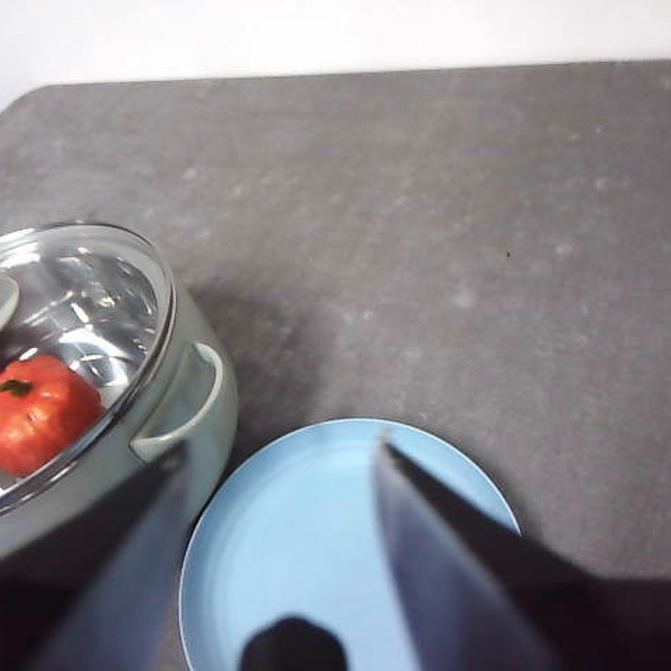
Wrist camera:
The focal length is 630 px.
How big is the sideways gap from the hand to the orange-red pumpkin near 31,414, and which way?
Looks like 15.6 cm left.
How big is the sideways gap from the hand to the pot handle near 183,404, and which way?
Looks like 5.7 cm left.
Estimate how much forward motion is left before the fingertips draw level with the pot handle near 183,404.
Estimated 20.9 cm.
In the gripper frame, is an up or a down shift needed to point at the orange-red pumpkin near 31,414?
You'd move down.
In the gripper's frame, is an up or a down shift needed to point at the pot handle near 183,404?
It's down in the gripper's frame.
